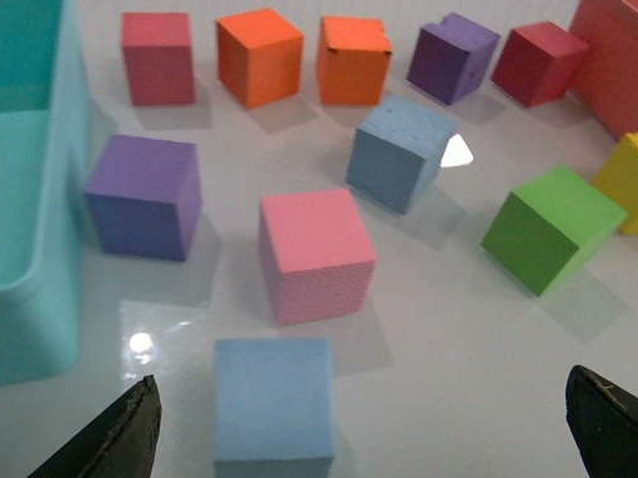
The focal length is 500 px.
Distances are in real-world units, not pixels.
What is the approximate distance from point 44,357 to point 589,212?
1.169 ft

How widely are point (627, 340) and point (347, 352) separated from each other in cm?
20.8

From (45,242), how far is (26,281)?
0.026m

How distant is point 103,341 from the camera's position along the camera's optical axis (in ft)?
1.004

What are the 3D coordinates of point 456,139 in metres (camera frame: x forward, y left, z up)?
(0.493, -0.133, 0.096)

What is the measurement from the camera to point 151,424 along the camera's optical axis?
9.3cm

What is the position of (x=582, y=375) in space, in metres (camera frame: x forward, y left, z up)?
(0.096, -0.051, -0.026)

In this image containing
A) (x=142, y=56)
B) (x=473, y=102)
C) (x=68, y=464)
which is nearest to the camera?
(x=68, y=464)

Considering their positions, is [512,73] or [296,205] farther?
[512,73]

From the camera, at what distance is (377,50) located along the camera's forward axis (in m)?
0.459

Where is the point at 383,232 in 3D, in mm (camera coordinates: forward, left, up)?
(398, -51, 5)

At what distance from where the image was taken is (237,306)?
336 mm

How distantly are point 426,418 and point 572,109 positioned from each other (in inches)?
16.35

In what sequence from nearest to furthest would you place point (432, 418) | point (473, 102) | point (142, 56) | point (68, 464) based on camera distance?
point (68, 464) < point (432, 418) < point (142, 56) < point (473, 102)

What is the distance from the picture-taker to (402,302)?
14.00 inches

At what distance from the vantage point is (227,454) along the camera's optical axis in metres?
0.210

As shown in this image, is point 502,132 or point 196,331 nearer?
point 196,331

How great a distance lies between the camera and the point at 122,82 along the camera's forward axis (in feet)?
1.594

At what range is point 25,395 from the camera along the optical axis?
10.92 inches

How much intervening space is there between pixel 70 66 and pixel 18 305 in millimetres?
209

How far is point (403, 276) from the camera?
0.371m

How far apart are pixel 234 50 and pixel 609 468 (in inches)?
17.25

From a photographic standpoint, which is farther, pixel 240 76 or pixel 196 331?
pixel 240 76
